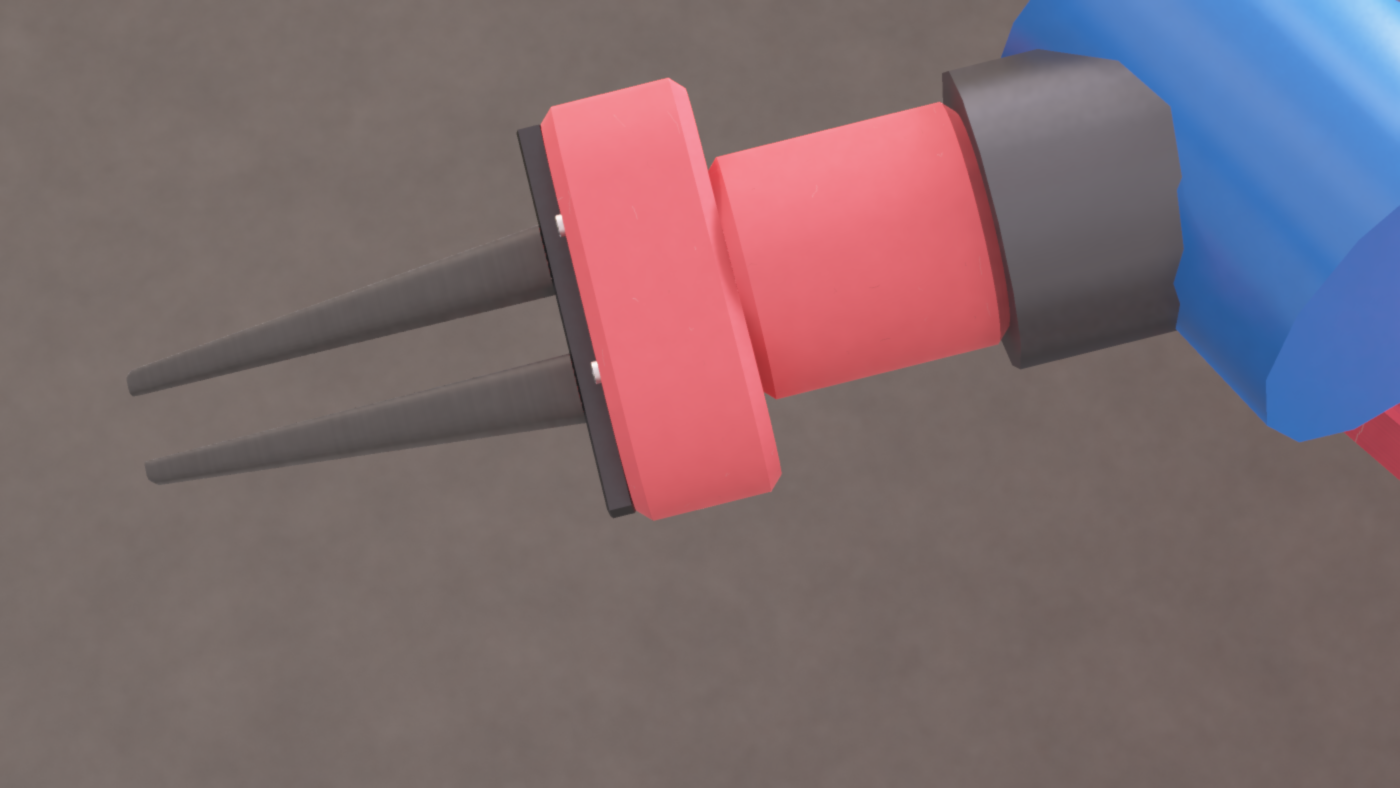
Operator: camera to the spot at 387,361 distance pls
[a] 208.8 cm [b] 368.5 cm [c] 118.3 cm [d] 650.4 cm
Robot: a
Operator: Estimate the distance that separates the spot at 949,83 and the spot at 902,532.
[a] 210.7 cm [b] 336.7 cm [c] 131.8 cm [d] 538.2 cm
Robot: c
Operator: Nearer to camera: the spot at 803,304, or the spot at 479,755?
[a] the spot at 803,304 [b] the spot at 479,755
Robot: a
Operator: How far is the spot at 1346,242 from me, looking through this camera?
[a] 33.0 cm [b] 65.0 cm
Robot: b
